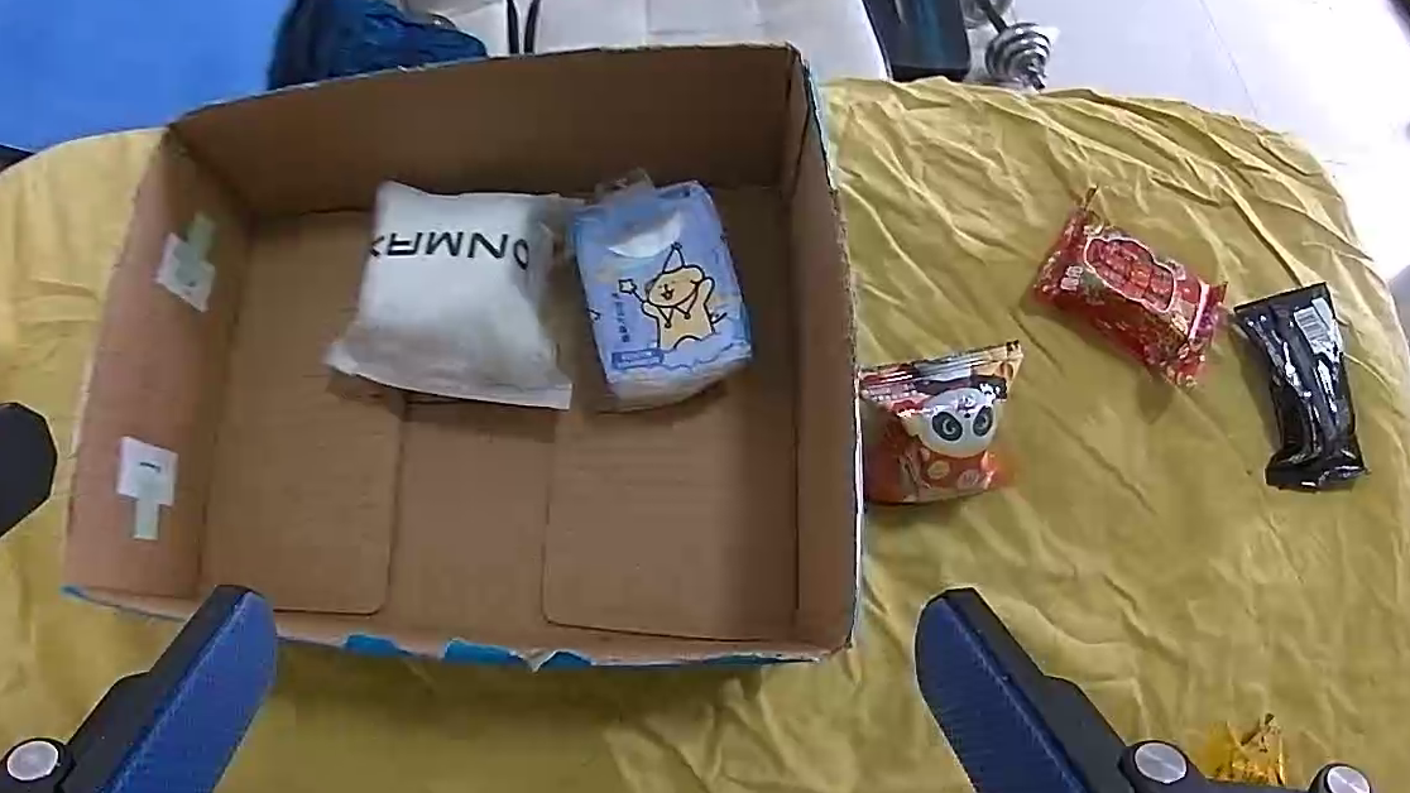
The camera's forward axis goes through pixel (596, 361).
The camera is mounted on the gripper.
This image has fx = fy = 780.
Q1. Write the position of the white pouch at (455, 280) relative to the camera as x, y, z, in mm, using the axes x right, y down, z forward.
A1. (-62, -42, 353)

